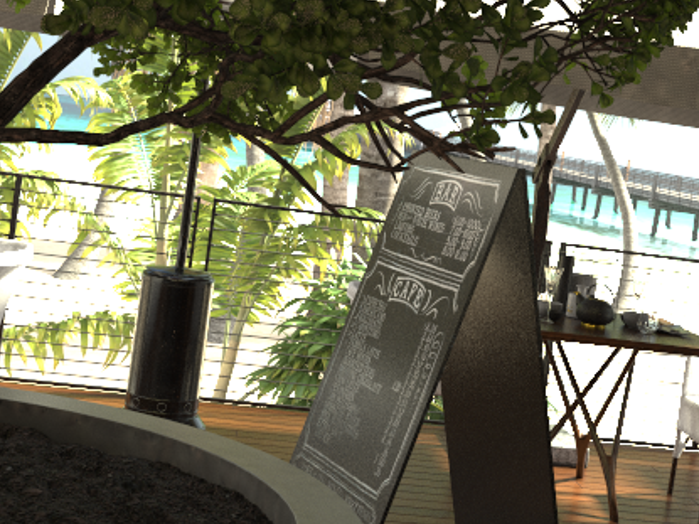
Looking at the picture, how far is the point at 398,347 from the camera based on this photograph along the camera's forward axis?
463 centimetres

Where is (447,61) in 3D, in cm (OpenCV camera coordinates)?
(33, -68, 501)

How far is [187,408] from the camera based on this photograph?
6.44m

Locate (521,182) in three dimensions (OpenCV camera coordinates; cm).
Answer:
(51, -23, 437)

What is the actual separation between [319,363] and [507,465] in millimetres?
7572

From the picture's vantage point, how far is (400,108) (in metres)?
1.81

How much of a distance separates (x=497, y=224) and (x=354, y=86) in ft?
9.99

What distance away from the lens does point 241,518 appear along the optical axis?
2454 millimetres

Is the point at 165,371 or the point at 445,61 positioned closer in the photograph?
the point at 445,61

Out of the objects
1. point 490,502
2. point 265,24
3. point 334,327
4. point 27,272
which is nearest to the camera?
point 265,24

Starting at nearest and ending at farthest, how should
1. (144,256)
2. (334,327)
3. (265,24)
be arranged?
(265,24) < (334,327) < (144,256)

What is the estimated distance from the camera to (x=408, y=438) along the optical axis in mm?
4362

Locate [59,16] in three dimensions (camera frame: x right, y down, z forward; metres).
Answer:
(-0.22, -0.19, 1.17)

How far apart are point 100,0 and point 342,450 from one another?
141 inches

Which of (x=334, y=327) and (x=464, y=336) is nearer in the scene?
(x=464, y=336)

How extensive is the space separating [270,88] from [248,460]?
149cm

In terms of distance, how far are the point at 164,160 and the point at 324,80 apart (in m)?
1.98

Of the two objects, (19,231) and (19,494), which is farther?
(19,231)

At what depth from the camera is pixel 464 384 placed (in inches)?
198

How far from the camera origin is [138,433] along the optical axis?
282cm

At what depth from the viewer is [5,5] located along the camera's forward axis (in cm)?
485

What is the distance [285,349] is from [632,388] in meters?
11.6

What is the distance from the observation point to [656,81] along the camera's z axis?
5.09m
